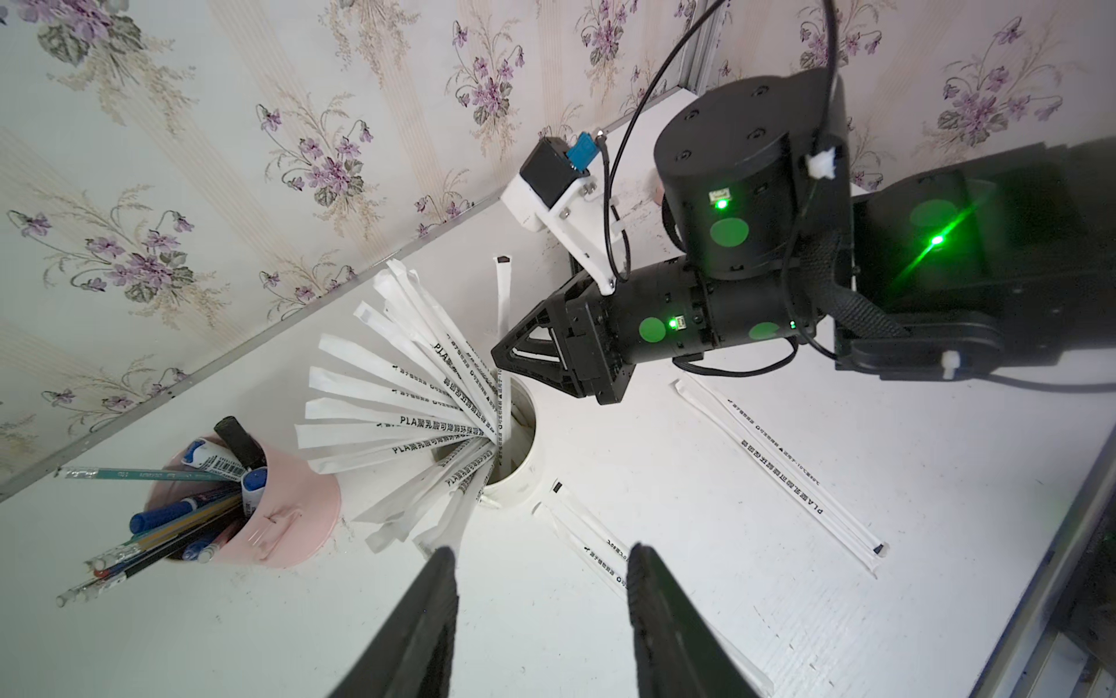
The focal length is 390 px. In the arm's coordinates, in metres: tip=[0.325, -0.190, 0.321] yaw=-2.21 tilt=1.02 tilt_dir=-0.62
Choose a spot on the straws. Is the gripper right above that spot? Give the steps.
Straws: pixel (392, 410)
Going straight down, the gripper lands at: (561, 591)
Gap right in the picture: about -0.126 m
Gap up in the picture: about 0.109 m
Picture right, in the arm's axes = (cos(yaw), sin(yaw)) = (cos(-2.21), sin(-2.21)) = (-0.597, -0.803)
Picture up, in the arm's axes = (-sin(yaw), cos(yaw)) = (0.803, -0.597)
Move = gap right * picture right + gap up * picture up = -0.126 * (-0.597, -0.803) + 0.109 * (0.803, -0.597) = (0.163, 0.036) m
New position = tip + move = (0.325, -0.190) + (0.163, 0.036) = (0.488, -0.154) m
Distance to move = sqrt(0.163^2 + 0.036^2) = 0.167 m
Lined up (within 0.02 m)? 0.167 >= 0.02, so no
